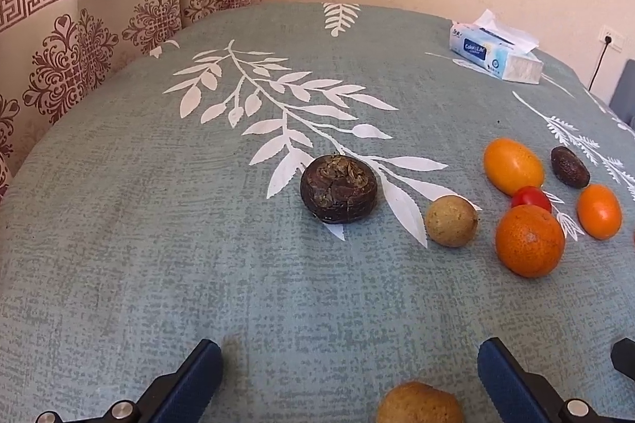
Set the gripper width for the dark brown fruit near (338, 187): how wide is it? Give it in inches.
To fit around the dark brown fruit near (338, 187), the fingers should spread 1.5 inches.
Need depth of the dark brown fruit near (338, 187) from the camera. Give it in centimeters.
From the viewpoint of this photo, the dark brown fruit near (338, 187) is 15.3 centimeters away.
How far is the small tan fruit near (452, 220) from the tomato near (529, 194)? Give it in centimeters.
The vector from the small tan fruit near (452, 220) to the tomato near (529, 194) has a length of 6.4 centimeters.
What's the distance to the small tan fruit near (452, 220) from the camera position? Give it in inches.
The small tan fruit near (452, 220) sits 5.9 inches from the camera.
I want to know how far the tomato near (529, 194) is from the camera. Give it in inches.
The camera is separated from the tomato near (529, 194) by 6.6 inches.
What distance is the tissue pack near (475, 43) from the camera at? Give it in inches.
The estimated depth of the tissue pack near (475, 43) from the camera is 14.2 inches.
